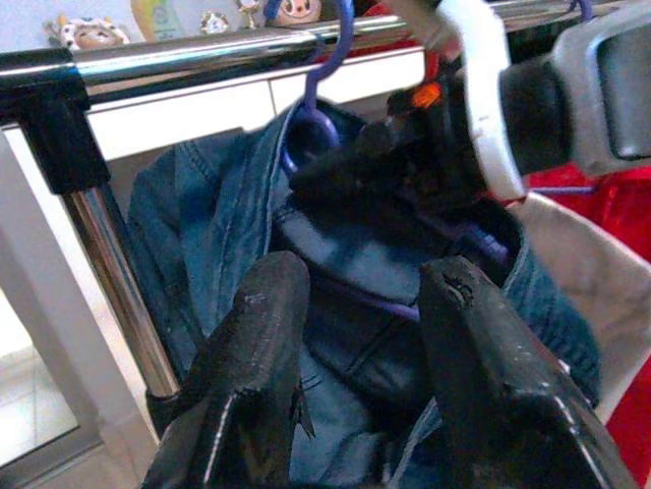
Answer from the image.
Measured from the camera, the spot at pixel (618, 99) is 14 cm away.
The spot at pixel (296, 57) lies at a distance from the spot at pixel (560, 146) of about 13 cm.
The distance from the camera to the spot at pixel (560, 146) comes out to 16 cm.
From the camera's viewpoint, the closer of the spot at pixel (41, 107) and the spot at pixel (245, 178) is the spot at pixel (41, 107).
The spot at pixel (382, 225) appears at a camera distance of 24 cm.
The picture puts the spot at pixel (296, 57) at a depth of 21 cm.
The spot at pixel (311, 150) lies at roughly 24 cm from the camera.
